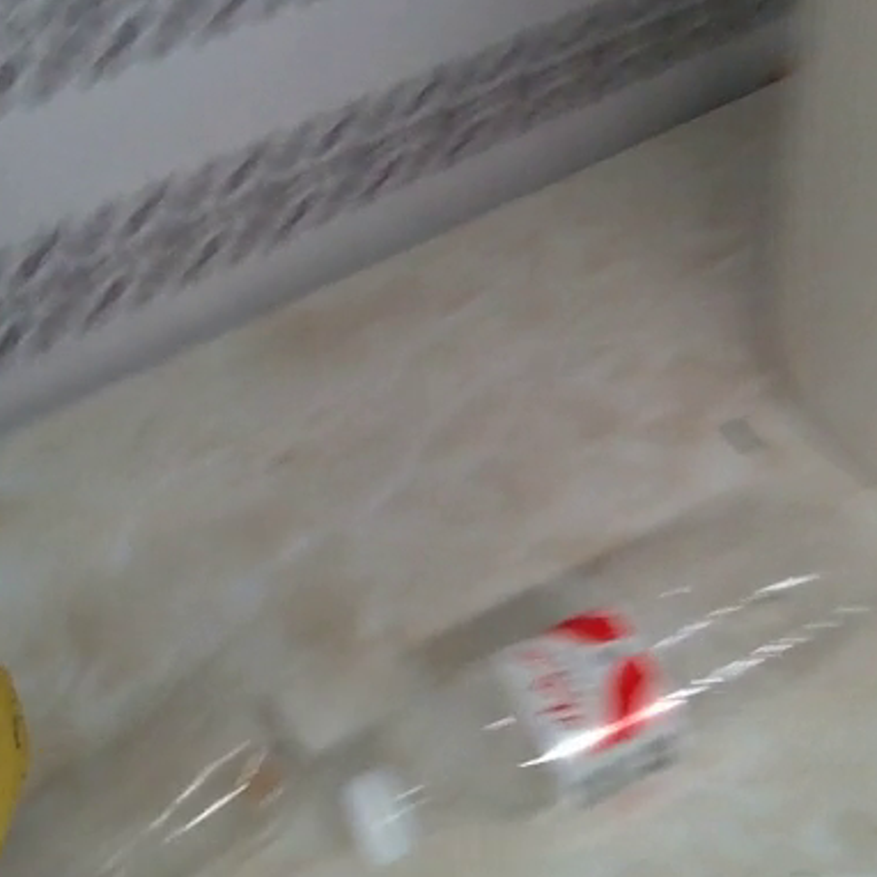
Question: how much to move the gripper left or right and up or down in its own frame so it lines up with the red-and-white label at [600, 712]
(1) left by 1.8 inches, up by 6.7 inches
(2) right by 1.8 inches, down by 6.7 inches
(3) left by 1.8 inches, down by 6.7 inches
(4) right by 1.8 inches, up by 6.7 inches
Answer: (2)

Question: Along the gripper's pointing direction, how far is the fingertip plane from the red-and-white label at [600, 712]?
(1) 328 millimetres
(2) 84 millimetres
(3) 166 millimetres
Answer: (3)

